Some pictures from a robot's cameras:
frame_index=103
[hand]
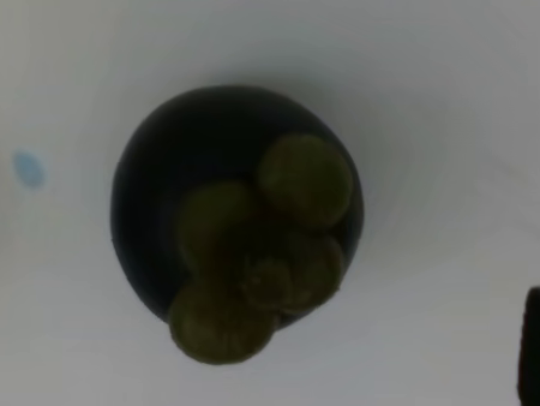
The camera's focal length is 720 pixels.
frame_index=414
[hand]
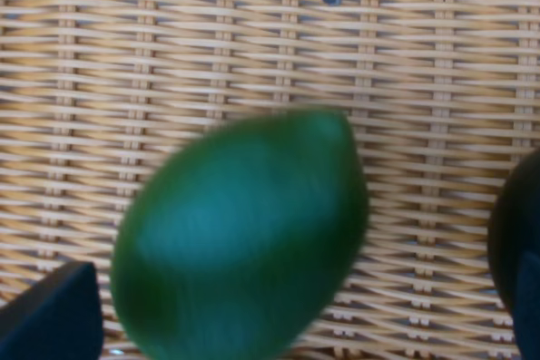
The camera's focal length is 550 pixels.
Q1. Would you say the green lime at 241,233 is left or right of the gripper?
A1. Easy: left.

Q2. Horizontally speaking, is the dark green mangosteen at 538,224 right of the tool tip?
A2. yes

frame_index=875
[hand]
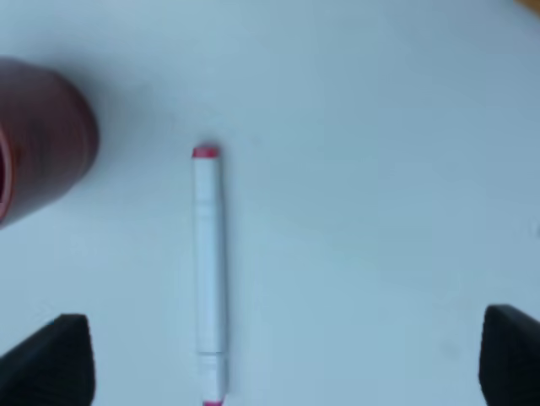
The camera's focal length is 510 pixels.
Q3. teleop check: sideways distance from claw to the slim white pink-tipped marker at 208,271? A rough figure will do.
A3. Probably 4cm left.

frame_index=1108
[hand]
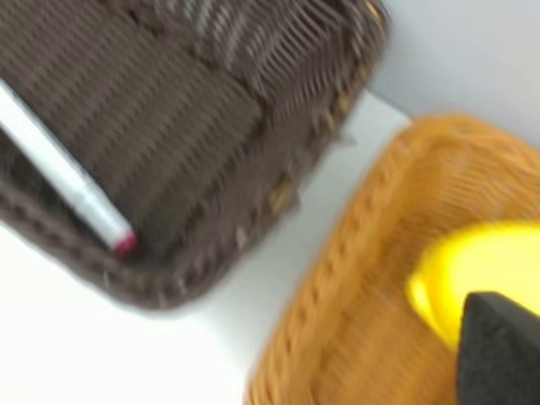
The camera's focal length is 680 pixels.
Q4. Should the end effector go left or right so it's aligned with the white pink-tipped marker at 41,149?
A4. Going by the photo, left.

